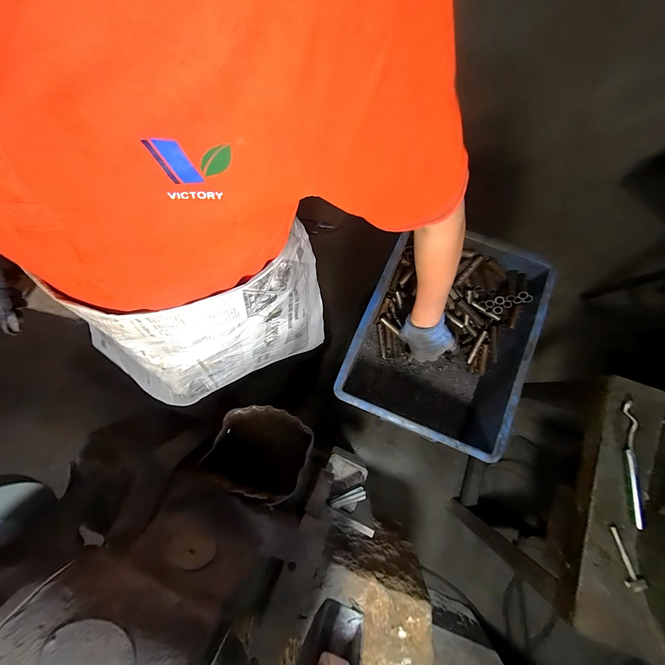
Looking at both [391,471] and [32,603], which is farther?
[391,471]

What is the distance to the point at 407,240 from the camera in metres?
0.58

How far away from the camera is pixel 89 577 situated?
0.28m

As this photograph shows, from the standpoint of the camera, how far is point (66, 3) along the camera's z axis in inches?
4.42

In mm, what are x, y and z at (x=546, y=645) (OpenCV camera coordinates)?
(760, 1111, 1029)

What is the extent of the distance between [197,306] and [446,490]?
1233 mm

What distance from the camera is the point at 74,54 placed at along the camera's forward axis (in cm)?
12.3

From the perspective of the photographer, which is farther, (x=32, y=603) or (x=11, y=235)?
(x=32, y=603)

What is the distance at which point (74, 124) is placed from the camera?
146 millimetres

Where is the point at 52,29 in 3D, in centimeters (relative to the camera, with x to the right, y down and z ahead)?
(-11.3, -12.1, 11.6)

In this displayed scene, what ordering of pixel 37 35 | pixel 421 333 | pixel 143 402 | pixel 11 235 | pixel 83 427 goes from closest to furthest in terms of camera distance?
pixel 37 35 → pixel 11 235 → pixel 421 333 → pixel 143 402 → pixel 83 427

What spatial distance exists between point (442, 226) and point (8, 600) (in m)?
0.54

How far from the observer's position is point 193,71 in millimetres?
140

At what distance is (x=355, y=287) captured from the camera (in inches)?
47.45

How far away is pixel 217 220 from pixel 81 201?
0.08 metres

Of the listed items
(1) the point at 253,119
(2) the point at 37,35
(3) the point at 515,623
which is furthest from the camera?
(3) the point at 515,623

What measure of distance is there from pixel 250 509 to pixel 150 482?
201 mm

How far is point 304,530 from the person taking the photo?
48.5cm

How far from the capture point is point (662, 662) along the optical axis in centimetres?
52.6

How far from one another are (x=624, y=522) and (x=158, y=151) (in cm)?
93.8

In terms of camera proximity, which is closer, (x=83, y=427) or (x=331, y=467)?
(x=331, y=467)

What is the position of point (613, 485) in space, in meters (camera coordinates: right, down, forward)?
(0.596, 0.326, 0.615)

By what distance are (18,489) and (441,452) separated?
1175mm
